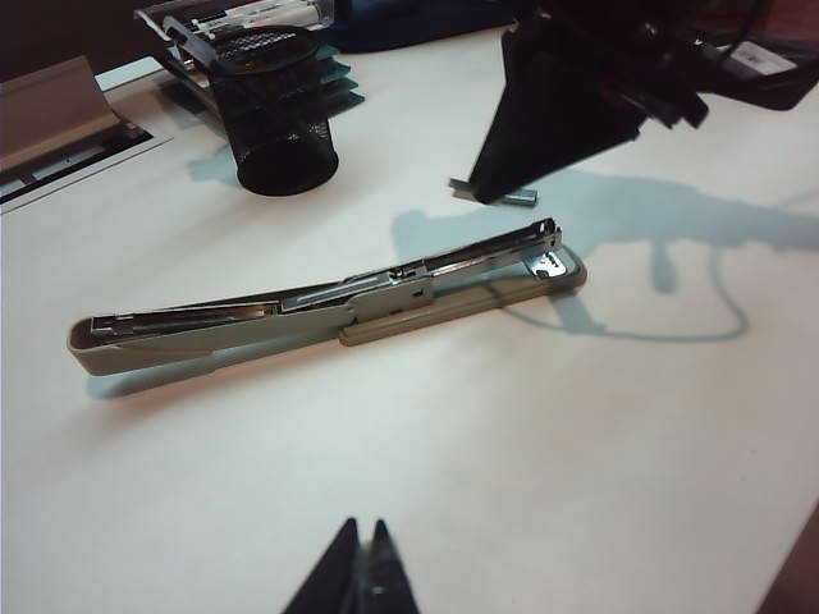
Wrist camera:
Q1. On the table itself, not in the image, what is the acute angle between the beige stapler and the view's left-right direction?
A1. Roughly 16 degrees.

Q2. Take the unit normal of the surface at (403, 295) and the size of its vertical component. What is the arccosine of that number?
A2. Roughly 88 degrees.

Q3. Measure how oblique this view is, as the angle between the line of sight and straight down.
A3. Roughly 45 degrees.

